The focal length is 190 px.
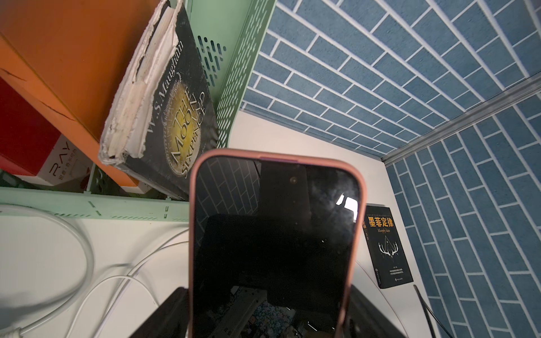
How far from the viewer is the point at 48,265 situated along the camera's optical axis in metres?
0.23

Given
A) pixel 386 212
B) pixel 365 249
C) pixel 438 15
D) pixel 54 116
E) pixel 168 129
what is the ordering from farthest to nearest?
pixel 386 212 → pixel 365 249 → pixel 438 15 → pixel 168 129 → pixel 54 116

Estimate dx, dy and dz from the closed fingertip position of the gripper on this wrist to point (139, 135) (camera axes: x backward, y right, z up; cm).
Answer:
(-5.1, -9.8, 7.9)

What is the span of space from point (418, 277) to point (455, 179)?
1.005 feet

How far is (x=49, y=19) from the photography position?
0.373 ft

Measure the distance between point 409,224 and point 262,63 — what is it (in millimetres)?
717

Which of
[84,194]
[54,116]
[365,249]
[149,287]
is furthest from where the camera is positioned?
[365,249]

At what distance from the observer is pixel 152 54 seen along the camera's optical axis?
157 millimetres

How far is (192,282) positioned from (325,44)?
438 mm

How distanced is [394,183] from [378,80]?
440 millimetres

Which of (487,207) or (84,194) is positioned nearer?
(84,194)

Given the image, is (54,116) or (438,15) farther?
(438,15)

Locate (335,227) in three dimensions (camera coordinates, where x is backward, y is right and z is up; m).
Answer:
(-0.076, 0.028, -0.020)

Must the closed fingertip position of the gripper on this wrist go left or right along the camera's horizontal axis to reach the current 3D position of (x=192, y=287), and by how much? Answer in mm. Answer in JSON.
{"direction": "left", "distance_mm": 32}

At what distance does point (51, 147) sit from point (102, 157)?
127 mm

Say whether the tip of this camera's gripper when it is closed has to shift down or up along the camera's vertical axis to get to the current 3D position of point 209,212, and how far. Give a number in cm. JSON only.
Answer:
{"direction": "up", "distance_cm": 3.6}

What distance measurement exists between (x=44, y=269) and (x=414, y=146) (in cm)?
95.7

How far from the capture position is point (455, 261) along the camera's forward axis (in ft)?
1.87

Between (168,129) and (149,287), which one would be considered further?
(149,287)

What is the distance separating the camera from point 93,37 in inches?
5.67

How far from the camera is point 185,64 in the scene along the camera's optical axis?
19.7 cm

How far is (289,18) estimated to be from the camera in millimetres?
328

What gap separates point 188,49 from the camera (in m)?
0.20

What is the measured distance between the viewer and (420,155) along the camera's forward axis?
2.212 feet

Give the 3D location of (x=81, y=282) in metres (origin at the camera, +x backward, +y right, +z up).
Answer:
(-0.240, -0.235, -0.127)

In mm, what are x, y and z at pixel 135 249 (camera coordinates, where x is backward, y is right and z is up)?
(-277, -191, -102)

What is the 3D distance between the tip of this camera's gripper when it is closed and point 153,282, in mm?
259
